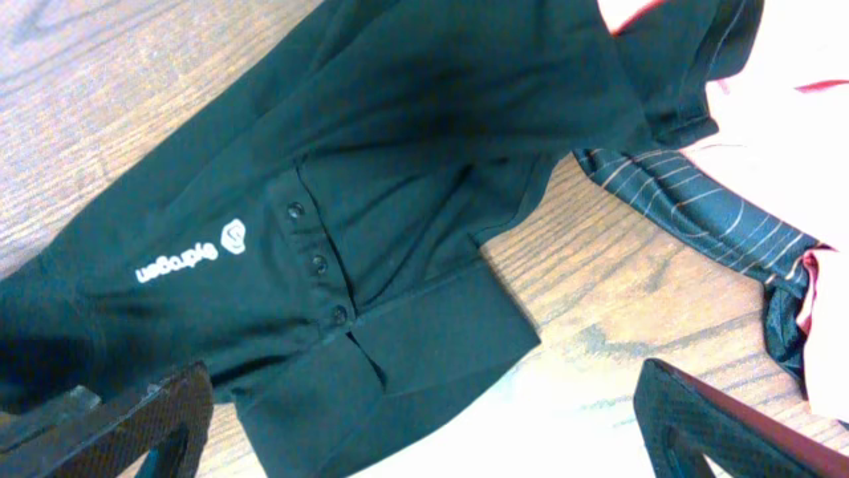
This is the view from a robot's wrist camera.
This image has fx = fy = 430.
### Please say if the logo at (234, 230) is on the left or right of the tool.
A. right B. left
B

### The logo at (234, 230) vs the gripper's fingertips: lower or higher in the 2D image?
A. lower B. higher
B

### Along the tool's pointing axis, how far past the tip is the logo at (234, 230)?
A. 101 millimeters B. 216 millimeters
B

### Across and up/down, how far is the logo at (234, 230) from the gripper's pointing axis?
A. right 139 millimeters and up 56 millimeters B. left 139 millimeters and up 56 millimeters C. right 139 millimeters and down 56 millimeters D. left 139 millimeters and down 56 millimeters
D

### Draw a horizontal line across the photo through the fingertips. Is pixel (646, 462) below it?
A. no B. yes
B

